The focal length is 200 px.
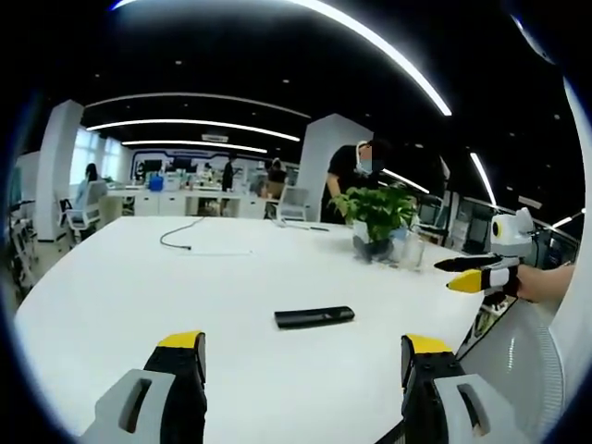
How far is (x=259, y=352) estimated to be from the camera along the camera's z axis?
238mm

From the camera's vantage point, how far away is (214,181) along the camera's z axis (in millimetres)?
4407

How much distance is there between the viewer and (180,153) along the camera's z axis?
13.500 ft

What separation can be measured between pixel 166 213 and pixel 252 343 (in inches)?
97.72

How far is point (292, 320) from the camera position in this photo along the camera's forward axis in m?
0.308

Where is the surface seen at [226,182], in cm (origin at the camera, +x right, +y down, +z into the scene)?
(-163.0, -113.7, 359.9)

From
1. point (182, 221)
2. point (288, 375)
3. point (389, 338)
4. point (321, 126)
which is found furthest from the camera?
point (321, 126)

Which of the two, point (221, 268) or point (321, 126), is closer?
point (221, 268)

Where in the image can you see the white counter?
(139,278)

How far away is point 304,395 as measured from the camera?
0.179 m

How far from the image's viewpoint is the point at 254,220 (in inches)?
44.41

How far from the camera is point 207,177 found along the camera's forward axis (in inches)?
173.92

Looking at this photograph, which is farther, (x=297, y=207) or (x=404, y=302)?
(x=297, y=207)

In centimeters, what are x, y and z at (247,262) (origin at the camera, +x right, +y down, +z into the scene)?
(-17.0, 6.6, 54.0)

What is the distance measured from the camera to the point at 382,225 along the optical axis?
75.6cm

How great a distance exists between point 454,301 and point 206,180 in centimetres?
520.8

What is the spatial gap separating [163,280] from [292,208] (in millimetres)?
2527

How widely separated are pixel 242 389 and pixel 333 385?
11.3cm
